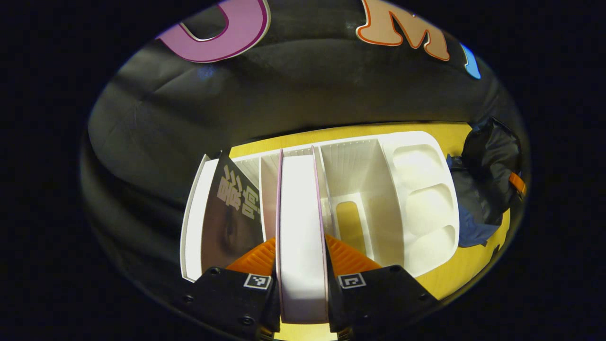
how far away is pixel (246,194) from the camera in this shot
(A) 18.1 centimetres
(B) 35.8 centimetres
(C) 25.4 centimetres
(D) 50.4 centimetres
(A)

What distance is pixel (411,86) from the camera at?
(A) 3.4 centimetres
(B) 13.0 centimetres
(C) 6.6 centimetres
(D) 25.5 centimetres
(D)

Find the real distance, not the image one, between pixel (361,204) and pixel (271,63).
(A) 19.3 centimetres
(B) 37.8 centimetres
(B)

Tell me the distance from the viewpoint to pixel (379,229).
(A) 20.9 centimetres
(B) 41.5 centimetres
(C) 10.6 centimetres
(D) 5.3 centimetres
(A)

